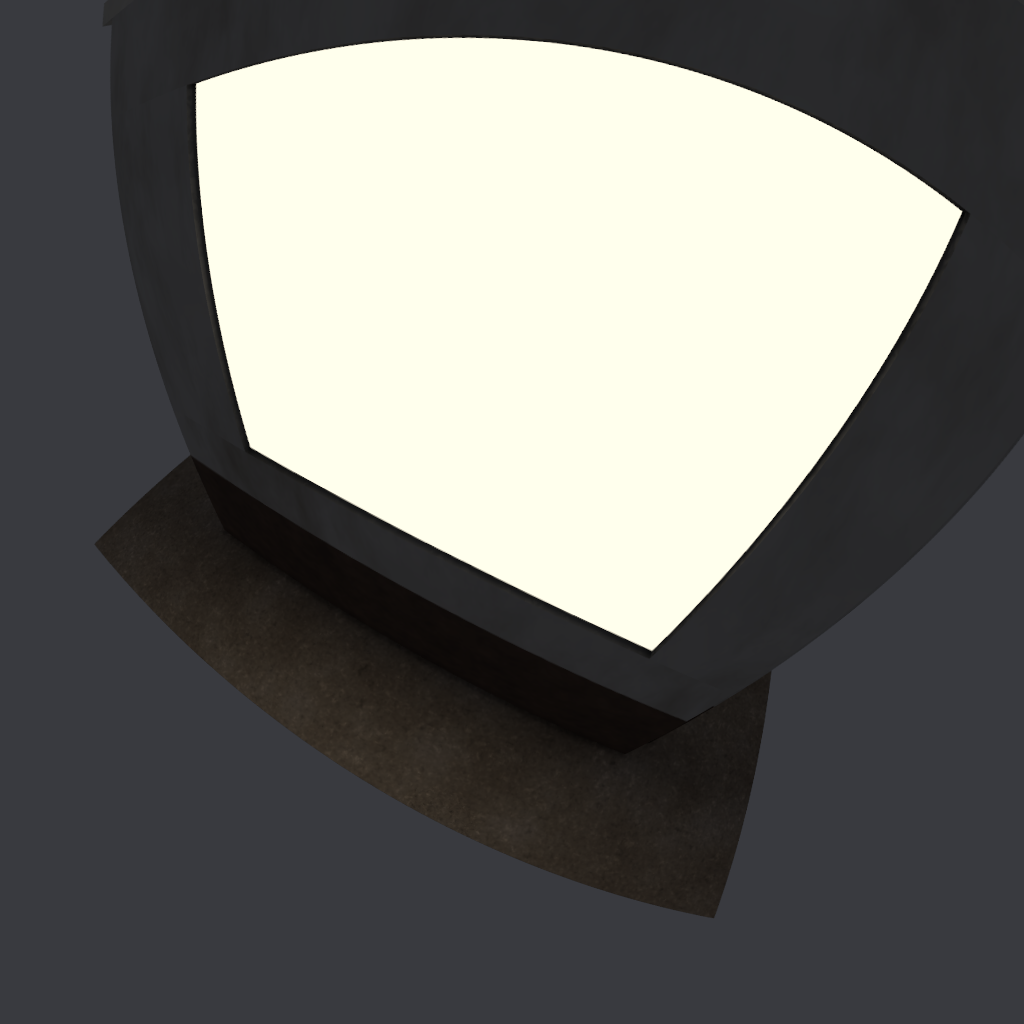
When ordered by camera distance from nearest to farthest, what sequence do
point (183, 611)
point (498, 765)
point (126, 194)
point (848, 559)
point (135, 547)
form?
point (848, 559) → point (126, 194) → point (498, 765) → point (183, 611) → point (135, 547)

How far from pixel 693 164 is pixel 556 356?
0.420m

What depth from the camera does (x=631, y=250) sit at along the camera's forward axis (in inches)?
23.78

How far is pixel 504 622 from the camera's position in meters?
1.464

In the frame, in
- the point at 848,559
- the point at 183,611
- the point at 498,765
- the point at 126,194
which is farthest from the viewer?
the point at 183,611

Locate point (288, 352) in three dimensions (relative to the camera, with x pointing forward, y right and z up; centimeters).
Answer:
(109.1, -61.6, 43.9)

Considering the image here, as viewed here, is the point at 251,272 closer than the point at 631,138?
No

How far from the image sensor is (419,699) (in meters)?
1.916

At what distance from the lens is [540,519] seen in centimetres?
110.3

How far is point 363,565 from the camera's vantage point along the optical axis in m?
1.656

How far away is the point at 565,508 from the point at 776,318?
2.038 feet

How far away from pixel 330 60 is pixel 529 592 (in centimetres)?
143.3

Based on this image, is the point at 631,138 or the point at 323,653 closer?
the point at 631,138

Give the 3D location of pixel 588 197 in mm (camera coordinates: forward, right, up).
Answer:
(571, 117, 481)

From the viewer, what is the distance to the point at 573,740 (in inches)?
74.67

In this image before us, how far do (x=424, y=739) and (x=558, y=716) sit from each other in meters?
0.601

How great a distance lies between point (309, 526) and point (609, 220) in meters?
1.517

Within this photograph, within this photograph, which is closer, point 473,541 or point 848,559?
point 848,559

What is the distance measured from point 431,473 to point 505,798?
4.716ft

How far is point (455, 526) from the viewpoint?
50.19 inches

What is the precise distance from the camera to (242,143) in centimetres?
67.6

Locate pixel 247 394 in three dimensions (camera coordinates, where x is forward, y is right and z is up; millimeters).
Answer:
(1315, -893, 397)

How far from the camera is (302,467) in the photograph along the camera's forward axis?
4.751 feet
